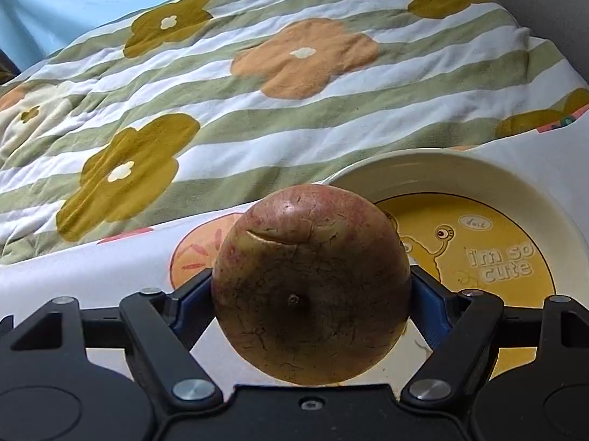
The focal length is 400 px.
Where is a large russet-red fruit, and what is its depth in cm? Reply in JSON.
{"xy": [311, 284], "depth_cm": 11.2}
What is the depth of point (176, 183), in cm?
56.7
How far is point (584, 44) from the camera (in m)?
0.73
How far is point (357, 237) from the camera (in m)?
0.11
